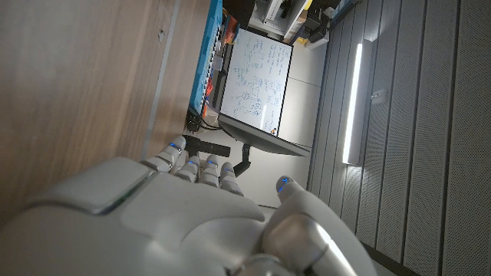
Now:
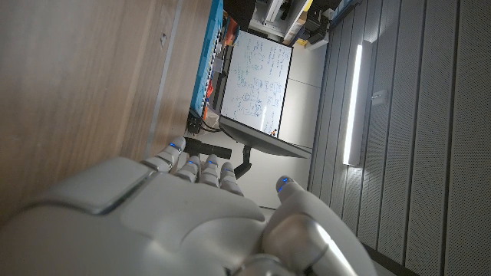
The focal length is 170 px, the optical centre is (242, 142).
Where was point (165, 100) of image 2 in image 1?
[163, 97]
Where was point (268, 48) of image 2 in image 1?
[268, 47]
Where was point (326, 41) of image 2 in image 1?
[326, 39]
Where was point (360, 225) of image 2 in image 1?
[358, 224]
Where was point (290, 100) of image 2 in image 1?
[290, 99]
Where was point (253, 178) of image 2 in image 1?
[252, 176]
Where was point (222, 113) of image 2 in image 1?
[222, 111]
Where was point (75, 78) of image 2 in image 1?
[70, 72]
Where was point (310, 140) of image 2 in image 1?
[309, 139]
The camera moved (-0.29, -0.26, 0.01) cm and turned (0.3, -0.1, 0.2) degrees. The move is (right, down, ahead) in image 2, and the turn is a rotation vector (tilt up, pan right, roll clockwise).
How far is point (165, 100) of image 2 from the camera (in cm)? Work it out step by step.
In image 1: (163, 97)
Lens distortion: small
With the camera's turn undone = (163, 97) rotated by (-0.3, 0.1, -0.2) degrees = (163, 98)
Parallax in x = 163 − 165 = -2 px, too small to triangulate
Estimated depth ≈ 28.7 cm
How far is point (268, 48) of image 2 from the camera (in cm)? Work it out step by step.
In image 1: (268, 47)
Lens distortion: small, but non-square pixels can throw off triangulation
Estimated depth ≈ 222.2 cm
